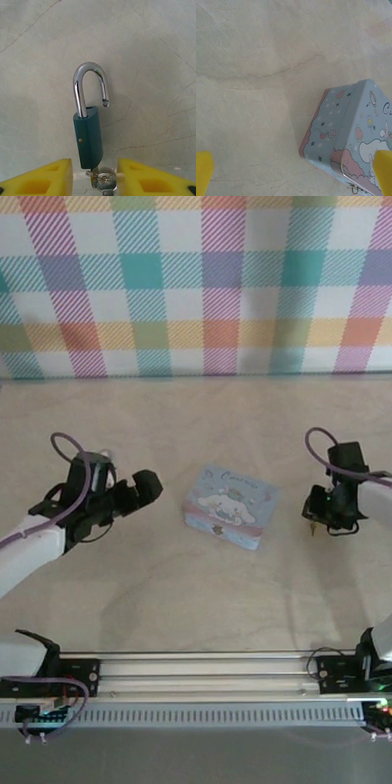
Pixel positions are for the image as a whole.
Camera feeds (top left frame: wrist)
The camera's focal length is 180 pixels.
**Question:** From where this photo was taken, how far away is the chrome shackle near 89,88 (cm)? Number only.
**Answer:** 10.0

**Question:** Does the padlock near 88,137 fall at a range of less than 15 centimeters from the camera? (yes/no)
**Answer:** yes

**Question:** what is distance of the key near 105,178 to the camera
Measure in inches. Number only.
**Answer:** 4.2

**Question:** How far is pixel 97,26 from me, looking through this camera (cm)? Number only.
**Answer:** 9.2

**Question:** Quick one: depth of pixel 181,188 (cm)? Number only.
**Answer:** 6.3

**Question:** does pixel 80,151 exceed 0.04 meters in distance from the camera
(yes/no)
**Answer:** yes

